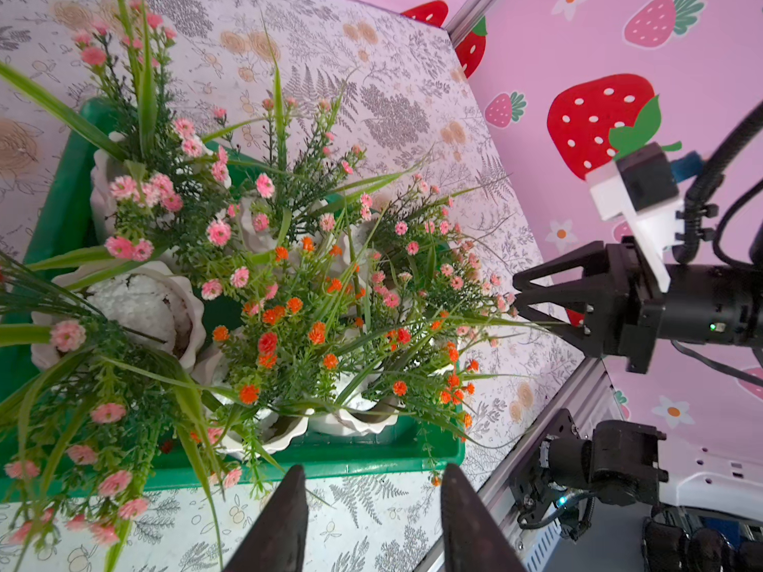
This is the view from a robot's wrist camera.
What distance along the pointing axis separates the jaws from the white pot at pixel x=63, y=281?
Still 0.111 m.
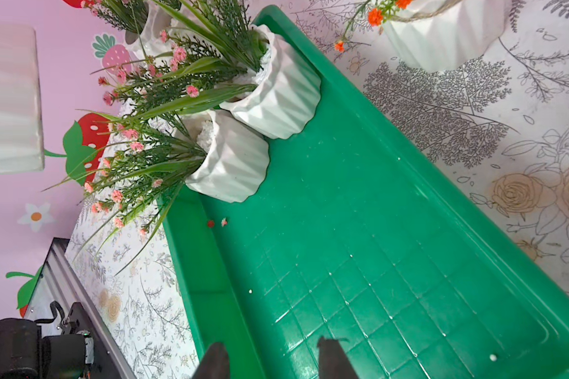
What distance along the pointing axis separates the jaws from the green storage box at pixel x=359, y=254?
Still 0.166 m.
